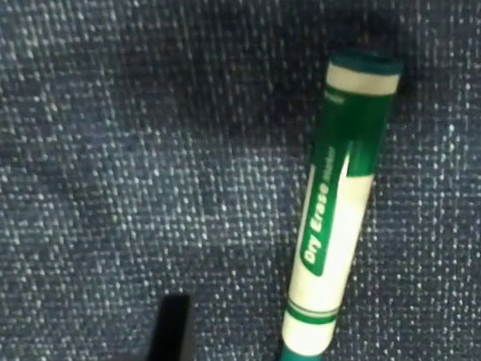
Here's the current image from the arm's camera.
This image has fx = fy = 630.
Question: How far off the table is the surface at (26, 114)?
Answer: Its height is 0 centimeters.

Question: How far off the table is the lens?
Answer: It's 18 centimeters up.

